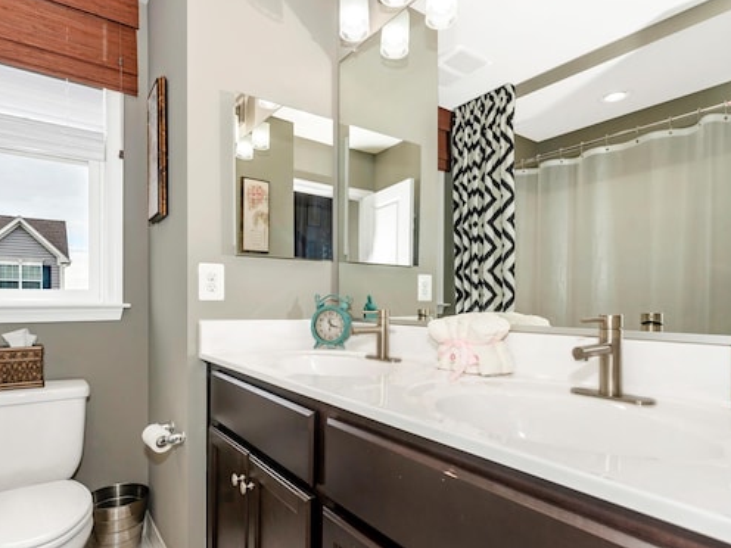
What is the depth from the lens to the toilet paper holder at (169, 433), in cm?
157.9
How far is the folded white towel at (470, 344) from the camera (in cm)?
112.5
